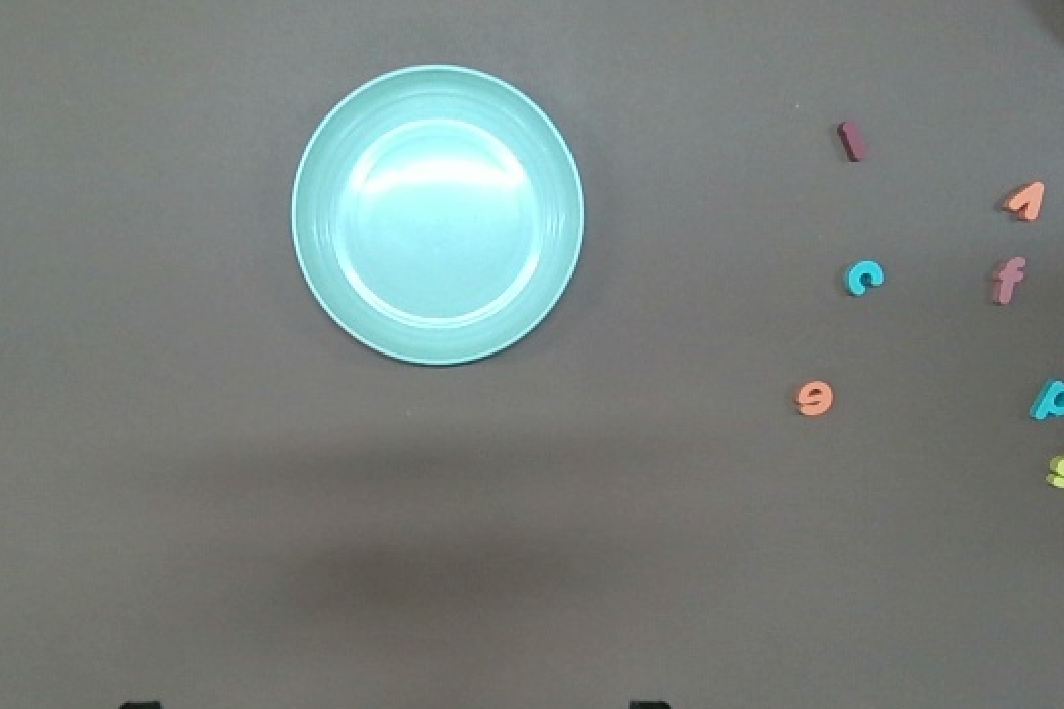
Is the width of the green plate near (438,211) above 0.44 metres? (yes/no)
no
